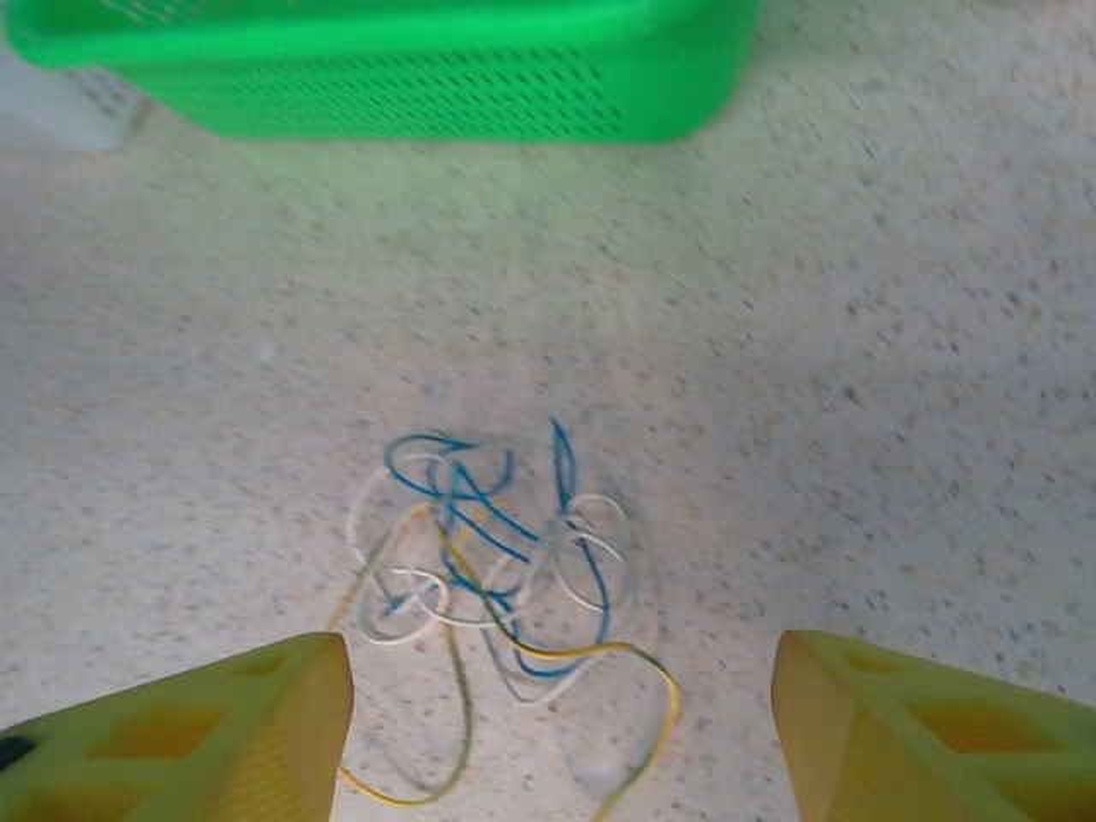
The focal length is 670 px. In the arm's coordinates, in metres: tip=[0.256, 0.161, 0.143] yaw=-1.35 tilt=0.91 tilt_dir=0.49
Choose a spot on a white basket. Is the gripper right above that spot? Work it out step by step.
White basket: at (52, 110)
Where the gripper would land: (697, 689)
Error right in the picture ≈ -0.321 m
Error up in the picture ≈ 0.303 m
Picture right, in the arm's axes = (cos(yaw), sin(yaw)) = (cos(-1.35), sin(-1.35)) = (0.219, -0.976)
Picture up, in the arm's axes = (-sin(yaw), cos(yaw)) = (0.976, 0.219)
Move = error right × picture right + error up × picture up = -0.321 × (0.219, -0.976) + 0.303 × (0.976, 0.219) = (0.225, 0.380) m
Target = tip + move = (0.256, 0.161) + (0.225, 0.380) = (0.481, 0.541) m
Length of the move = √(0.225² + 0.380²) = 0.442 m
Lined up (within 0.02 m)? 0.442 ≥ 0.02, so no
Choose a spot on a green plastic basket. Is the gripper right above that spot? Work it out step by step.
Green plastic basket: at (196, 43)
Where the gripper would land: (697, 689)
Error right in the picture ≈ -0.148 m
Error up in the picture ≈ 0.222 m
Picture right, in the arm's axes = (cos(yaw), sin(yaw)) = (cos(-1.35), sin(-1.35)) = (0.219, -0.976)
Picture up, in the arm's axes = (-sin(yaw), cos(yaw)) = (0.976, 0.219)
Move = error right × picture right + error up × picture up = -0.148 × (0.219, -0.976) + 0.222 × (0.976, 0.219) = (0.184, 0.193) m
Target = tip + move = (0.256, 0.161) + (0.184, 0.193) = (0.440, 0.354) m
Length of the move = √(0.184² + 0.193²) = 0.267 m
Lined up (within 0.02 m)? 0.267 ≥ 0.02, so no
